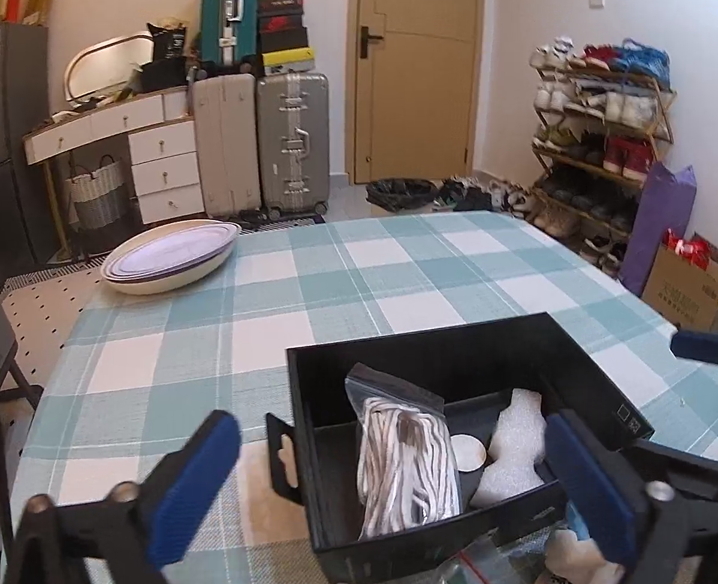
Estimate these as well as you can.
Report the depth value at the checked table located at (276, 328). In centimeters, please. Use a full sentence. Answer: The z-distance from the camera to the checked table located at (276, 328) is 34.5 centimeters.
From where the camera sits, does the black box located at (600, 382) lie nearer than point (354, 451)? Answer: yes
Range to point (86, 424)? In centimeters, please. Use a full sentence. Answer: The camera sees point (86, 424) at a depth of 22.9 centimeters.
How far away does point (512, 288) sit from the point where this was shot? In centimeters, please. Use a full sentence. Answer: Seen from the camera, point (512, 288) lies at a depth of 40.5 centimeters.
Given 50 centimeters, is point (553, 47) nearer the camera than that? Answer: no
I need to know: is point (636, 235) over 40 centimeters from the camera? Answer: yes
